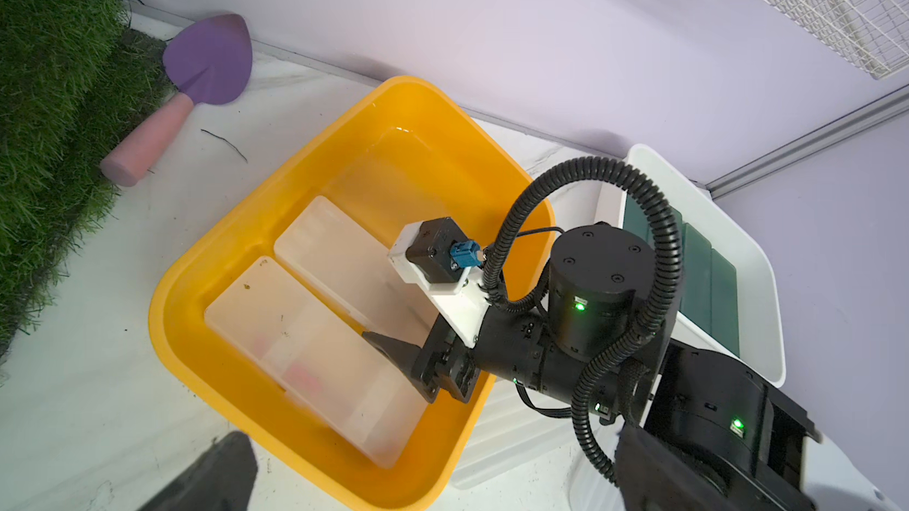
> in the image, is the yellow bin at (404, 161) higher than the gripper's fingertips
yes
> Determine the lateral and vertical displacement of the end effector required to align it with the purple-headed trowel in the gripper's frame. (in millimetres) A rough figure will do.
left 238mm / up 79mm
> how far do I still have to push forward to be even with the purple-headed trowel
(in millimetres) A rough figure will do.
352mm
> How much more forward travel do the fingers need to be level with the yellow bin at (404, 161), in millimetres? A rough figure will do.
379mm
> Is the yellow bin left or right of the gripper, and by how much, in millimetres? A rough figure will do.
left 45mm
